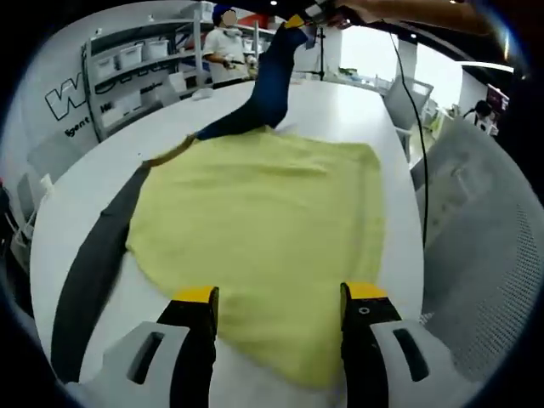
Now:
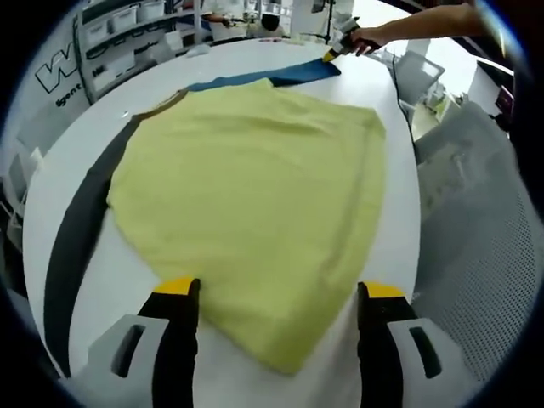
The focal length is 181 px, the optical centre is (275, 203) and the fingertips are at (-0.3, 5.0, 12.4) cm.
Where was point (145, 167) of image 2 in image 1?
[162, 214]
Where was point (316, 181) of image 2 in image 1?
[321, 219]
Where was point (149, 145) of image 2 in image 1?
[163, 193]
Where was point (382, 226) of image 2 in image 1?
[387, 253]
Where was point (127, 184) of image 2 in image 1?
[145, 231]
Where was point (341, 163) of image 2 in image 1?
[342, 200]
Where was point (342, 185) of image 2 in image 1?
[345, 221]
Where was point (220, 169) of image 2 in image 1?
[234, 216]
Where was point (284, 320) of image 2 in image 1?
[306, 345]
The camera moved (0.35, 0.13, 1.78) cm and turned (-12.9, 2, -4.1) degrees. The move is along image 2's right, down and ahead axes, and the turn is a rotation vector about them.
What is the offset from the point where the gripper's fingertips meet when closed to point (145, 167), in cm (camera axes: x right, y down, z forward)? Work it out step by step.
Match in image 1: (162, 214)
Lens distortion: too large to triangulate
Depth by eye ≈ 16.6 cm
Right of the camera ≈ -14.9 cm
Down from the camera ≈ -4.1 cm
Offset = (right, down, depth) − fingertips = (-14.9, -4.1, 16.6) − (-0.3, 5.0, 12.4) = (-14.6, -9.1, 4.2) cm
Between the fingers? no
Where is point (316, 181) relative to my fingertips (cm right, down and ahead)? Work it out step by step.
Match in image 1: (321, 219)
Lens distortion: small
With the camera's turn undone = (321, 219) rotated by (12.9, -2, 4.1) degrees = (315, 181)
Disparity in x = 315 − 316 = -1 px, too small to triangulate
Depth by eye ≈ 17.0 cm
Right of the camera = (x − centre x) × depth / focal length = (316 − 275) × 17.0 / 181 = 3.9 cm
Down from the camera = (y − centre y) × depth / focal length = (181 − 203) × 17.0 / 181 = -2.1 cm
Offset = (right, down, depth) − fingertips = (3.9, -2.1, 17.0) − (-0.3, 5.0, 12.4) = (4.2, -7.1, 4.6) cm
Between the fingers? no
